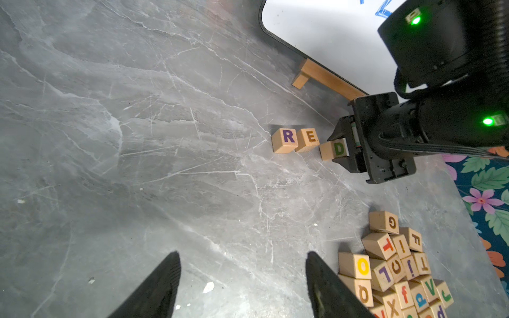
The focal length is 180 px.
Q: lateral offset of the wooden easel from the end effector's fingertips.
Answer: 5 inches to the right.
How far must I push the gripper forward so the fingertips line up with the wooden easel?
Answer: Around 12 inches.
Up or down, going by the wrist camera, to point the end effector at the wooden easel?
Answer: Up.
